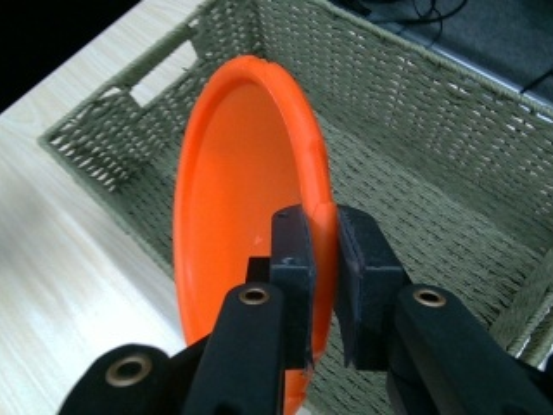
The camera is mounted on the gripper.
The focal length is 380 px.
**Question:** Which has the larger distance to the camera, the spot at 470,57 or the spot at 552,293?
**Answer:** The spot at 470,57, it's more distant.

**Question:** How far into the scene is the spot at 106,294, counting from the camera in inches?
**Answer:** That's 15 inches.

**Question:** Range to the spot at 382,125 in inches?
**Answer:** About 16 inches from the camera.

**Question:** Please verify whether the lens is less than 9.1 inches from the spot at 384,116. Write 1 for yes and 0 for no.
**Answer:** 0

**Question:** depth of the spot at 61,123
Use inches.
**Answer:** About 13 inches from the camera.

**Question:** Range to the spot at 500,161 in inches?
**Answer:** That's 13 inches.

